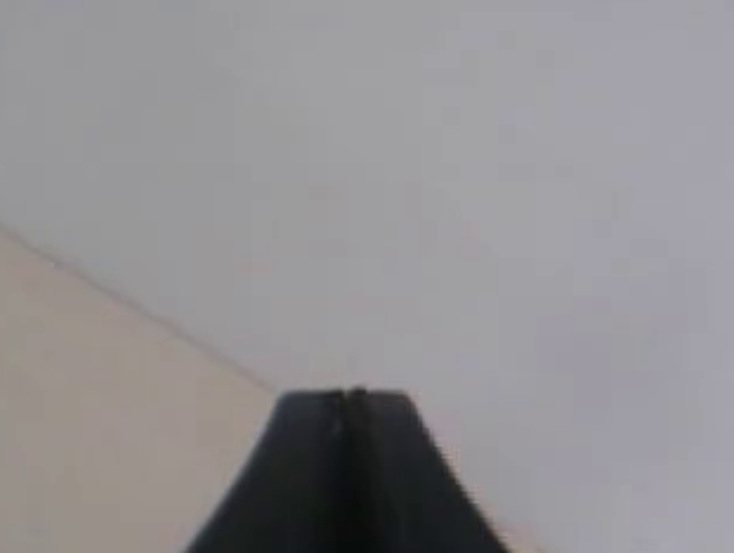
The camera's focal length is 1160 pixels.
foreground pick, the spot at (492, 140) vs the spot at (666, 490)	the spot at (492, 140)
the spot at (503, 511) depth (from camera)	80 centimeters
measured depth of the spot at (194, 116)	66 centimeters
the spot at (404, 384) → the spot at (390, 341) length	3 centimeters
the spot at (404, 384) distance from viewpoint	75 centimeters
